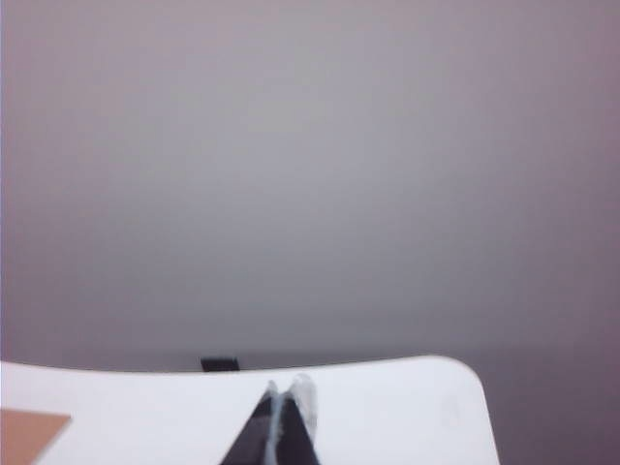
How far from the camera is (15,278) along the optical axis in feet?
3.34

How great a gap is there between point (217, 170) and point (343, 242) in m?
0.27

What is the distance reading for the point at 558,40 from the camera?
2.010ft

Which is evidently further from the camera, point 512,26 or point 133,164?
point 133,164

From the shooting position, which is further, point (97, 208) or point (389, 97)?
point (97, 208)

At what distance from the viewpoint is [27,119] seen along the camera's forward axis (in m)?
0.83

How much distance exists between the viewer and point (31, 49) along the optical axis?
0.77 meters

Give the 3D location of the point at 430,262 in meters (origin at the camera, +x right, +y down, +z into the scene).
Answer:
(0.208, 0.056, 0.795)

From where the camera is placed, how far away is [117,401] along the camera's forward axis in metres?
0.53

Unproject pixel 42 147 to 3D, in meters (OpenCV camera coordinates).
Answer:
(-0.527, -0.161, 0.854)

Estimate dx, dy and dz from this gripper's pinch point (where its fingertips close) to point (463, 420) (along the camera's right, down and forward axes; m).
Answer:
(0.152, 0.146, 0.331)

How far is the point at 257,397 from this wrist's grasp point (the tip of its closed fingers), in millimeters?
431

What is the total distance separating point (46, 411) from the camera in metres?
0.53

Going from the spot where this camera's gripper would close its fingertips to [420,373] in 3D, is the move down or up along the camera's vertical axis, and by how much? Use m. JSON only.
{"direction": "down", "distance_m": 0.121}

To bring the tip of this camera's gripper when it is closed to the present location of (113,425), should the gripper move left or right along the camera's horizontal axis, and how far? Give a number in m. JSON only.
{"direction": "left", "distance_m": 0.215}

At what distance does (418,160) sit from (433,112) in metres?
0.08

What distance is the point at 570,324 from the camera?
787 millimetres

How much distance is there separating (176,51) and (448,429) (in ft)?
2.20

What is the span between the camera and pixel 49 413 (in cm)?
52.4

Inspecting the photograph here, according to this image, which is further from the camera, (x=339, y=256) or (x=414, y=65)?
(x=339, y=256)

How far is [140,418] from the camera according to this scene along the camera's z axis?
49.4 cm

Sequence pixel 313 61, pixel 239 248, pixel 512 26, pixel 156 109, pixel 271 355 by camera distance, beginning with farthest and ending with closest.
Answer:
pixel 271 355 → pixel 239 248 → pixel 156 109 → pixel 313 61 → pixel 512 26

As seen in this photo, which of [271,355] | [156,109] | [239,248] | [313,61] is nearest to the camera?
[313,61]

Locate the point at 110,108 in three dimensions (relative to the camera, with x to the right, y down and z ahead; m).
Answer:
(-0.365, -0.218, 0.790)

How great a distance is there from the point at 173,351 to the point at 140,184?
1.337 feet

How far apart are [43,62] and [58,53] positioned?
39mm

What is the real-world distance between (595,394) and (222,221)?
78.3 cm
